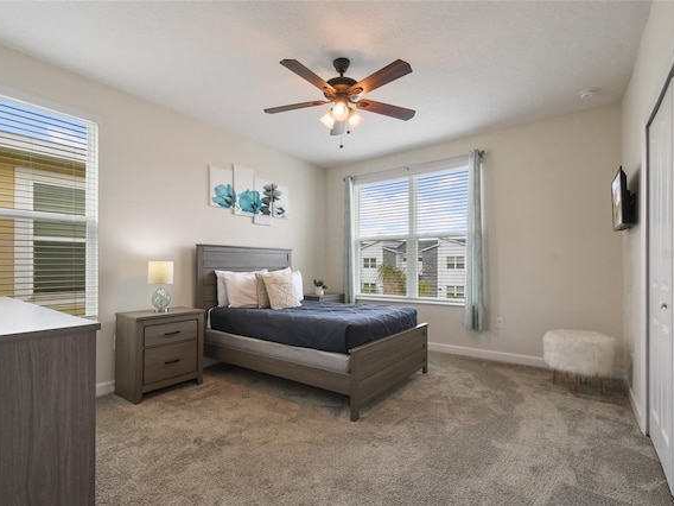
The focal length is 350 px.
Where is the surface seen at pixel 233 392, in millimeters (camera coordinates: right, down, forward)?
(-940, 1256, 3165)

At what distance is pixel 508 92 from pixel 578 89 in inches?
24.6

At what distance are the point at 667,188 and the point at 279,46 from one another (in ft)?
8.56

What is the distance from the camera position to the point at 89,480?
44.4 inches

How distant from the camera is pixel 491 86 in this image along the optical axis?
3.27 meters

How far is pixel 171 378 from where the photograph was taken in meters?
3.15

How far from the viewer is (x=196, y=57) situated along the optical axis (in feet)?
9.07

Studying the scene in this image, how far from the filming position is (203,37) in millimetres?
2522

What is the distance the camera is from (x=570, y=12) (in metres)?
2.33

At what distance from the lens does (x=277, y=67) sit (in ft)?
9.51

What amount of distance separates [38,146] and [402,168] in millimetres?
4088

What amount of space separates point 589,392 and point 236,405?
3.09 m

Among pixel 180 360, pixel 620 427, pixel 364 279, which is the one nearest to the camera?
pixel 620 427

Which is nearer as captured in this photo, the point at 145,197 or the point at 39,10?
the point at 39,10

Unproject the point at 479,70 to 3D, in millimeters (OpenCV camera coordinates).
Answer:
(1188, -1520, 2999)

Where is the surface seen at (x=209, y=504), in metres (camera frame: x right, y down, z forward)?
(-0.62, 1.21, 1.69)

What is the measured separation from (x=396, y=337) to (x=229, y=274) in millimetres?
2003

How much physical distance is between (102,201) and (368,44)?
2.64m

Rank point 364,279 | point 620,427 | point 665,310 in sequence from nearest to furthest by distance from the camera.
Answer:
point 665,310 < point 620,427 < point 364,279

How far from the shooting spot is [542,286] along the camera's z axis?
4.06m

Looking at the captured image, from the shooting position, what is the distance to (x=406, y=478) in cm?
194

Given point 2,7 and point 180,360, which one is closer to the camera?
point 2,7

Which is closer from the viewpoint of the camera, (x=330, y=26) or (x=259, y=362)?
(x=330, y=26)
